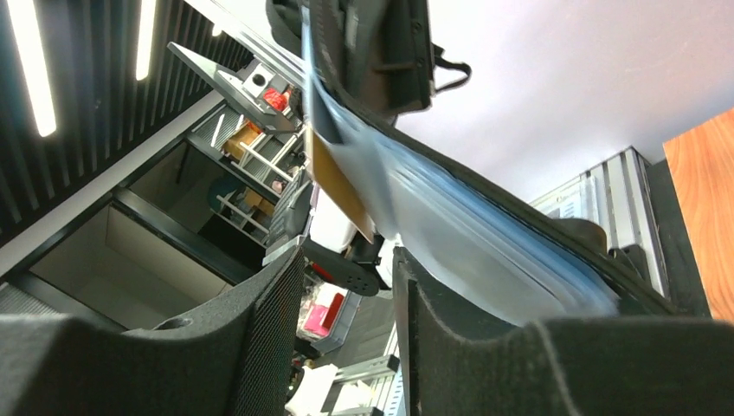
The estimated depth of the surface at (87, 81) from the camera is 2.7 m.
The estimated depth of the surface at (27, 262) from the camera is 3.0 m.
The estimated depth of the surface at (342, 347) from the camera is 3.4 m.
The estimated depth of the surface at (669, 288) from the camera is 0.4 m.
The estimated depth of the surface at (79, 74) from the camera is 2.6 m.
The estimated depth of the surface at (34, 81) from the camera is 2.2 m.
